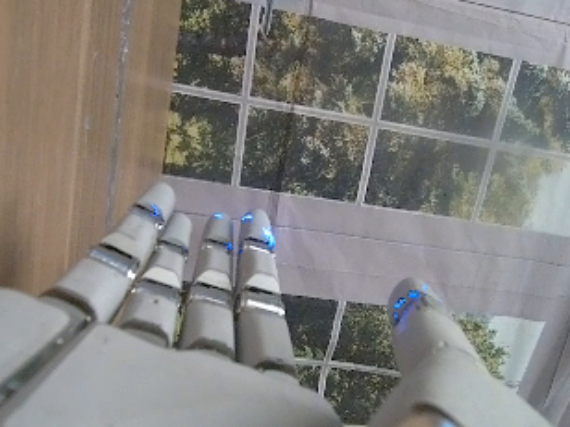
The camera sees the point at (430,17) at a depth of 626 mm.
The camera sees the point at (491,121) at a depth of 666 mm.
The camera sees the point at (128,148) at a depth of 399 mm.
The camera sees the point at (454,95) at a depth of 652 mm.
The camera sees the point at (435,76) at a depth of 643 mm.
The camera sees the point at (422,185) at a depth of 671 mm.
